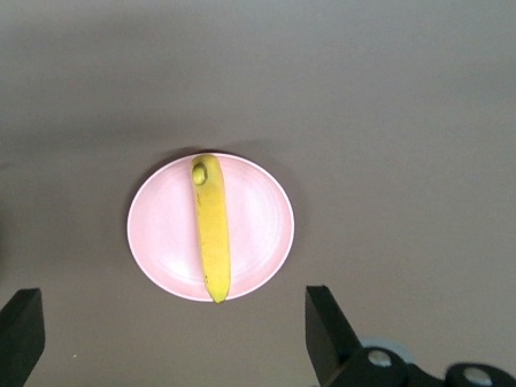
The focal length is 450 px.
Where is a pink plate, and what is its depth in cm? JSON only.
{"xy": [161, 222], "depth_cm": 54.5}
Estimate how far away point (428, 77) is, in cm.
50.6
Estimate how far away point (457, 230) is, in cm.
56.3
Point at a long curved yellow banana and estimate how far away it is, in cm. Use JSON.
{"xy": [207, 176], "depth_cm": 49.2}
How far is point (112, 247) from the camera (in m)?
0.57
